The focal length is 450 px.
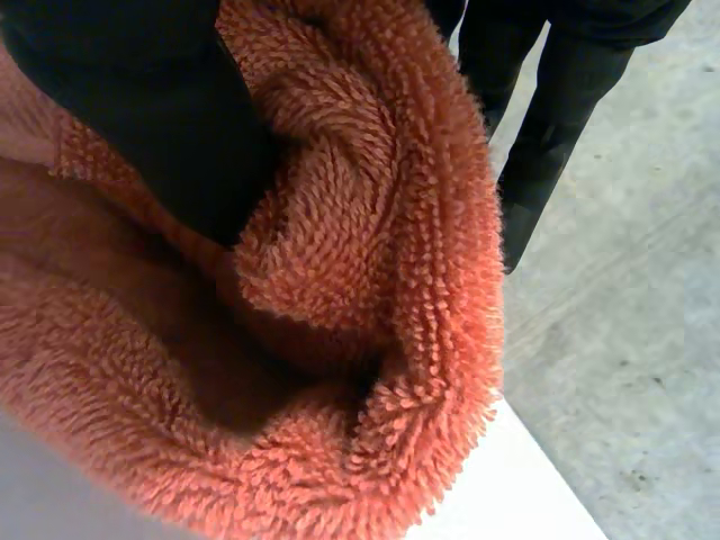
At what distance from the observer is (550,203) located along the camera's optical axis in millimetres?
645

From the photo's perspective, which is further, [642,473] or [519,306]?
[519,306]

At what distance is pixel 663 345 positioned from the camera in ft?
1.791

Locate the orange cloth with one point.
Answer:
[370, 280]

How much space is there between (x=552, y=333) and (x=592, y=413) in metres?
0.110

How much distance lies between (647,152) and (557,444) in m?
0.413

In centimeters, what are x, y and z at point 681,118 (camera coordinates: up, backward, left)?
(19.9, -59.0, -43.7)

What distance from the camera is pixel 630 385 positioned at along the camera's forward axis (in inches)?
21.76

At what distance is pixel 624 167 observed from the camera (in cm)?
61.0

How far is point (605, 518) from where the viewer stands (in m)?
0.535

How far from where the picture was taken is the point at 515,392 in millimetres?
612

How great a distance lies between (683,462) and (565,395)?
0.140m

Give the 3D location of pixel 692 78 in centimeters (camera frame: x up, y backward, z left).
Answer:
(25.5, -59.4, -45.5)

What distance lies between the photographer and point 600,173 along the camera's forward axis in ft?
2.042

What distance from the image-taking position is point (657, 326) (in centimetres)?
55.3

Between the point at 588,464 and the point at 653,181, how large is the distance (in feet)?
1.247

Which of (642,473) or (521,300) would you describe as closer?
(642,473)
